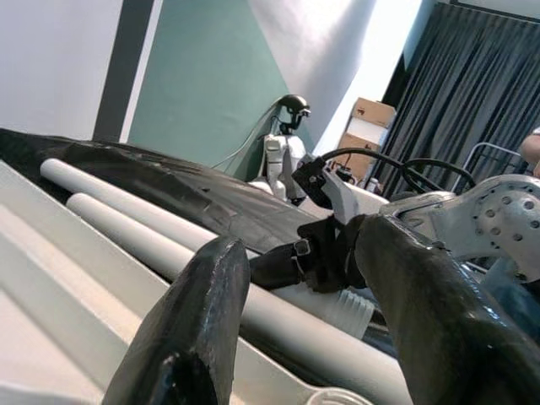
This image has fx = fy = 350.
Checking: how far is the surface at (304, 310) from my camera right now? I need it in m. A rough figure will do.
It's about 0.28 m away.
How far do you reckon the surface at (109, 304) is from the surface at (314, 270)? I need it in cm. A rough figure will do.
It's about 15 cm.
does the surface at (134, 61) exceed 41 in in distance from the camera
No
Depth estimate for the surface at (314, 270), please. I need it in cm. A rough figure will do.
It's 28 cm away.
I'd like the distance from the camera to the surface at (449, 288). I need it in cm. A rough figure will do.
The depth is 6 cm.
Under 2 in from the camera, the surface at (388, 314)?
No
